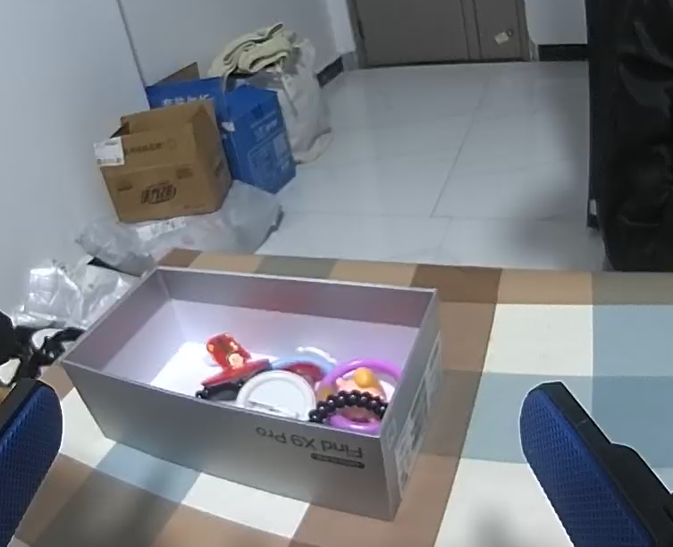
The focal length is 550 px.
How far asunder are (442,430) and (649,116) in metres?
0.336

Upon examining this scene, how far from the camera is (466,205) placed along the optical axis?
1315 millimetres

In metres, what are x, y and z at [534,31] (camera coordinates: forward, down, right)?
(2.191, -1.057, 0.906)

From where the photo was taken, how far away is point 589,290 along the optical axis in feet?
1.104

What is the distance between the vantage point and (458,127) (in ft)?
5.718

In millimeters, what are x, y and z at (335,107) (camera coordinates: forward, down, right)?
(2112, -652, 1)

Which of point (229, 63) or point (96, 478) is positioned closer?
point (96, 478)

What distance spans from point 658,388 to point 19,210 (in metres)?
1.189

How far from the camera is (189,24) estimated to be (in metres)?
1.534

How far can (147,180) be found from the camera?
119.2cm

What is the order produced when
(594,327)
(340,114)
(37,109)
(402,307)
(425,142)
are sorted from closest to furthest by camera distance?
1. (402,307)
2. (594,327)
3. (37,109)
4. (425,142)
5. (340,114)

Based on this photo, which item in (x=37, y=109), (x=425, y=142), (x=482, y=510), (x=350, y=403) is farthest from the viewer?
(x=425, y=142)

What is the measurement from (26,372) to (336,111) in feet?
5.057

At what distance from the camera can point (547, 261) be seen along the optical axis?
3.509 ft

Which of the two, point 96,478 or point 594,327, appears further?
point 594,327

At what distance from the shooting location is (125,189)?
3.949 ft

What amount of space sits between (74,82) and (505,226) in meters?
1.065

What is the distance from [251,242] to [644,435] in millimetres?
1111

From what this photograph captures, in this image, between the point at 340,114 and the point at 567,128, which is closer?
the point at 567,128

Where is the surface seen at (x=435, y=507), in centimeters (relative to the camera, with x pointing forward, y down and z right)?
(23.6, 10.8, 4.7)

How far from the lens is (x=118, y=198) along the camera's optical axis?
1.221 metres

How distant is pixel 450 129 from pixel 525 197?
21.08 inches

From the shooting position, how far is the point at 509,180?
1.383 m
